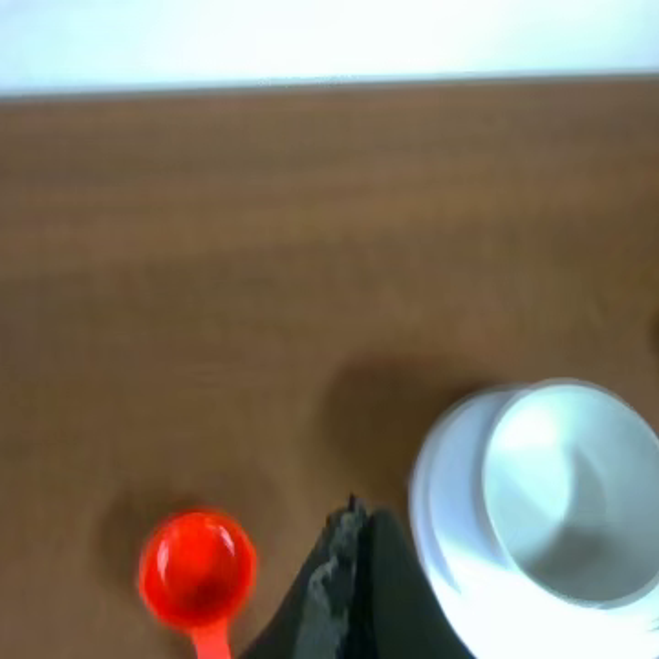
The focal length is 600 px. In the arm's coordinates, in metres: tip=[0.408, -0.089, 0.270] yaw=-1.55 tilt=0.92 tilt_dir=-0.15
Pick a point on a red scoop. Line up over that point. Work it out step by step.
Red scoop: at (196, 570)
Spot straight below the gripper: (267, 590)
Gap right in the image ≈ -0.040 m
Gap up in the image ≈ 0.010 m
Image right, in the arm's axes = (cos(yaw), sin(yaw)) = (cos(-1.55), sin(-1.55)) = (0.021, -1.000)
Image up, in the arm's axes = (-sin(yaw), cos(yaw)) = (1.000, 0.021)
Move = gap right × image right + gap up × image up = -0.040 × (0.021, -1.000) + 0.010 × (1.000, 0.021) = (0.009, 0.040) m
Target = tip + move = (0.408, -0.089) + (0.009, 0.040) = (0.417, -0.049) m
Length of the move = √(0.009² + 0.040²) = 0.041 m
Lined up before the move (within 0.02 m)? 0.041 ≥ 0.02, so no
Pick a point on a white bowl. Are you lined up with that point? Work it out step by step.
White bowl: at (583, 495)
Spot straight below the gripper: (267, 590)
Gap right in the image ≈ 0.186 m
Gap up in the image ≈ 0.055 m
Image right, in the arm's axes = (cos(yaw), sin(yaw)) = (cos(-1.55), sin(-1.55)) = (0.021, -1.000)
Image up, in the arm's axes = (-sin(yaw), cos(yaw)) = (1.000, 0.021)
Move = gap right × image right + gap up × image up = 0.186 × (0.021, -1.000) + 0.055 × (1.000, 0.021) = (0.059, -0.185) m
Target = tip + move = (0.408, -0.089) + (0.059, -0.185) = (0.467, -0.274) m
Length of the move = √(0.059² + (-0.185)²) = 0.194 m
Lined up (within 0.02 m)? 0.194 ≥ 0.02, so no
